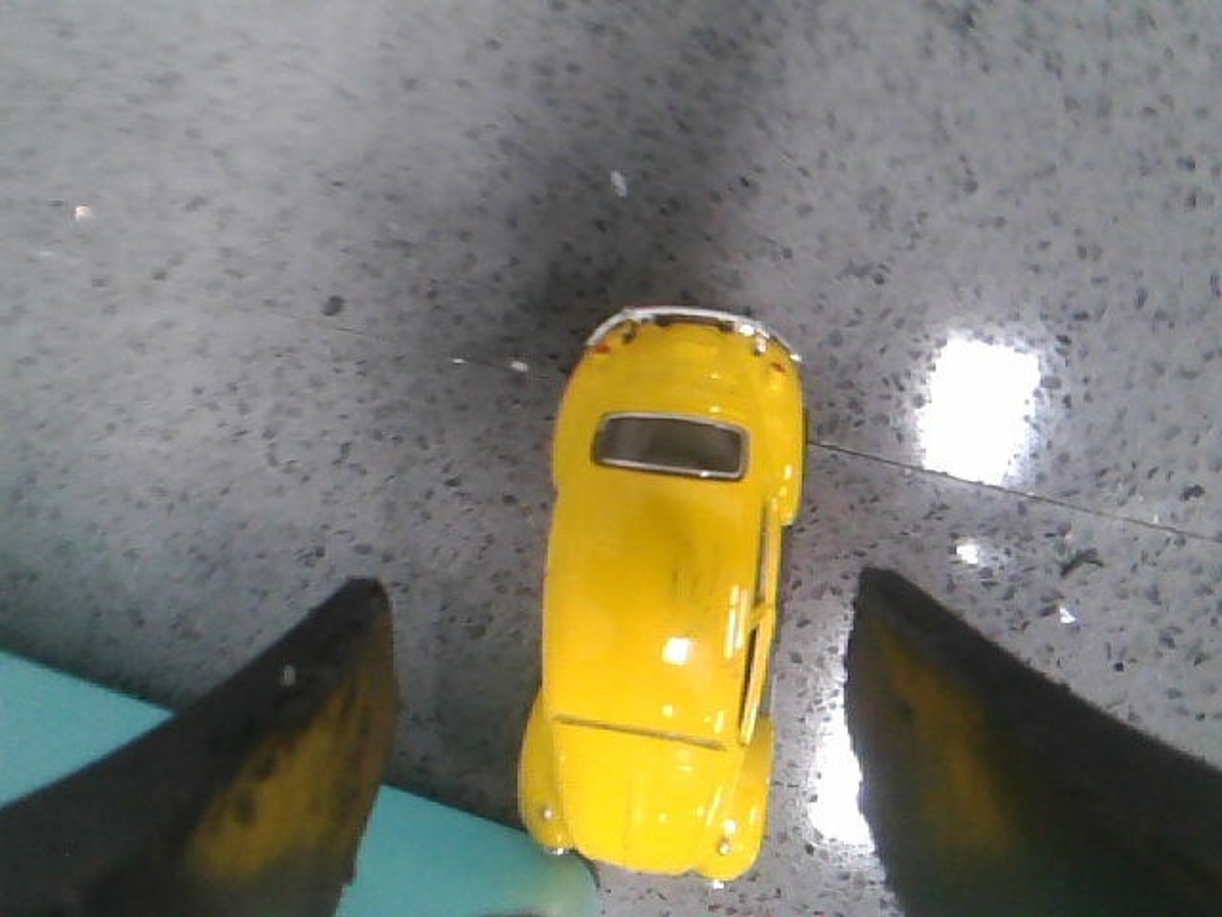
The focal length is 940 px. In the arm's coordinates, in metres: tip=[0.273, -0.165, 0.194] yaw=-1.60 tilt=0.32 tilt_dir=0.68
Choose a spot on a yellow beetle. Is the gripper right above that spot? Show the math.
Yellow beetle: at (680, 428)
Going straight down, the gripper lands at: (651, 603)
Gap right in the picture ≈ 0.002 m
Gap up in the picture ≈ 0.027 m
Picture right, in the arm's axes = (cos(yaw), sin(yaw)) = (cos(-1.60), sin(-1.60)) = (-0.029, -1.000)
Picture up, in the arm's axes = (-sin(yaw), cos(yaw)) = (1.000, -0.029)
Move = gap right × picture right + gap up × picture up = 0.002 × (-0.029, -1.000) + 0.027 × (1.000, -0.029) = (0.027, -0.003) m
New position = tip + move = (0.273, -0.165) + (0.027, -0.003) = (0.300, -0.168) m
Length of the move = √(0.027² + (-0.003)²) = 0.027 m
Lined up (within 0.02 m)? 0.027 ≥ 0.02, so no
